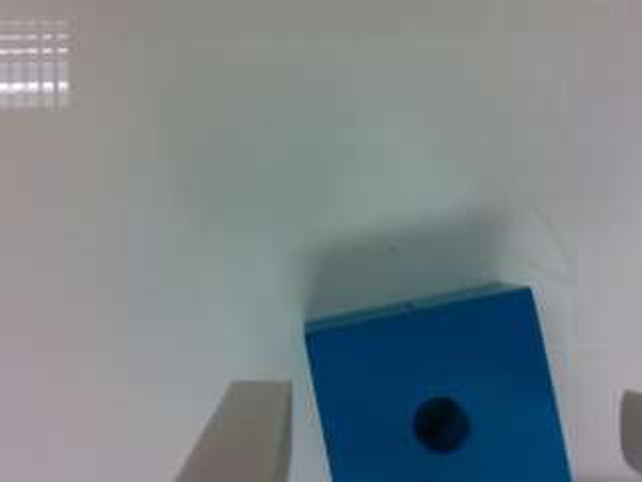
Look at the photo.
The distance from the camera to point (330, 55) is 5.1 feet.
In this image, the depth of point (299, 93) is roughly 5.0 feet.
In camera coordinates, point (133, 246) has a depth of 5.0 feet.
